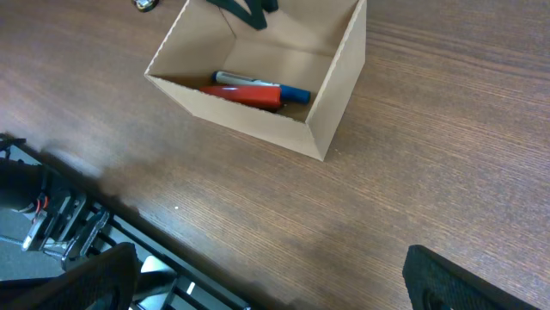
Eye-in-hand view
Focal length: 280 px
The along-axis distance from the fingertips to the red marker works out to 25.1 cm.
Along the gripper's own axes, the box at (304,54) is offset from the fingertips by 4.0 cm right, 3.8 cm up and 31.4 cm forward.
From the lens, the blue pen is about 33.6 cm away.
Lining my fingers up with the blue pen takes a sideways move of 2.8 cm right.
